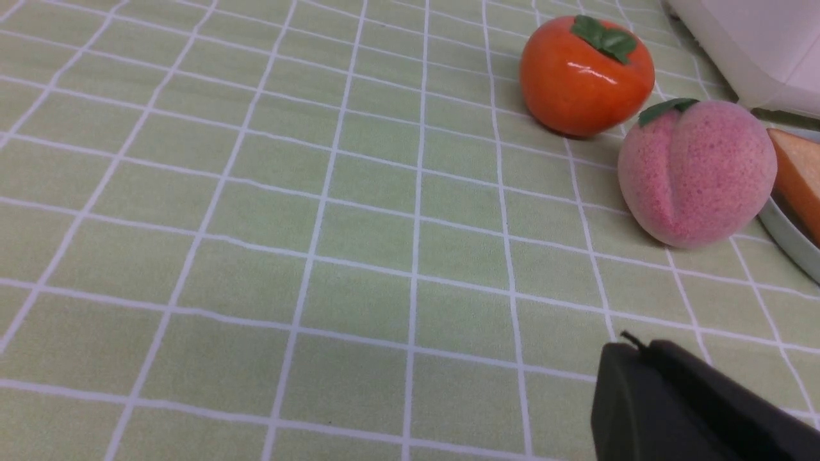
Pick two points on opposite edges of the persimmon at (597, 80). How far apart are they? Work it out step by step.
True size ≈ 8.2 cm
Edges: (521, 59), (650, 96)
Apparent size = √((650 - 521)² + (96 - 59)²) = 134 px
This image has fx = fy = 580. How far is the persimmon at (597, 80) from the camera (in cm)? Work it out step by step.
Distance = focal length · true size / apparent size = 580 · 8.2 / 134 = 35.5 cm
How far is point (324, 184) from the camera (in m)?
0.29
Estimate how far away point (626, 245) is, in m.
0.32
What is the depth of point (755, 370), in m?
0.27
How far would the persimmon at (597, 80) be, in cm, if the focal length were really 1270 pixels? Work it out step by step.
Distance = focal length · true size / apparent size = 1270 · 8.2 / 134 = 77.7 cm
